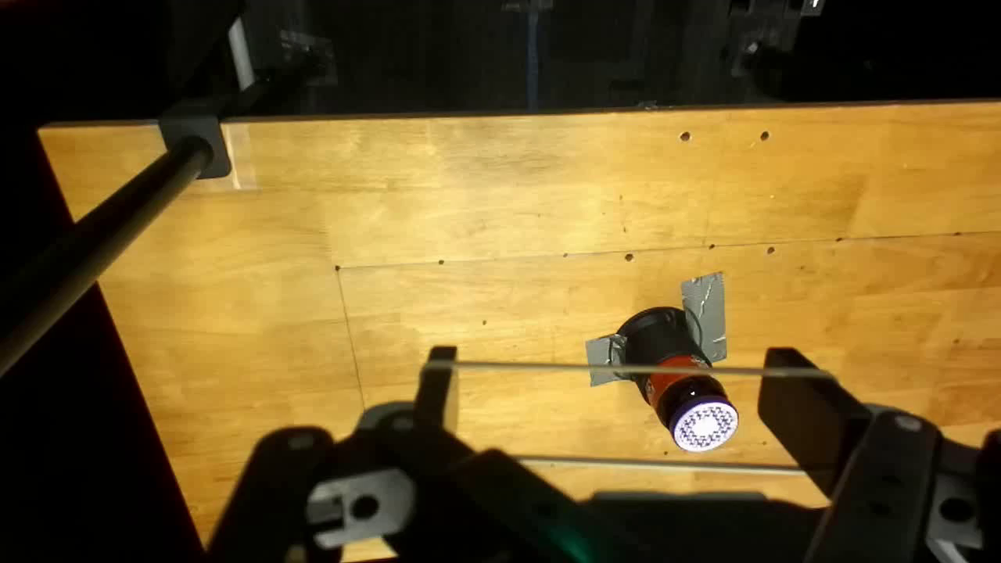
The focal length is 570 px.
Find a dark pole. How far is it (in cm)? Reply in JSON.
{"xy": [43, 290], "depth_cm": 26.9}
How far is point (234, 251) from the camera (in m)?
0.552
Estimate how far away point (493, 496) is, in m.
0.086
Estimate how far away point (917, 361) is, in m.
0.729
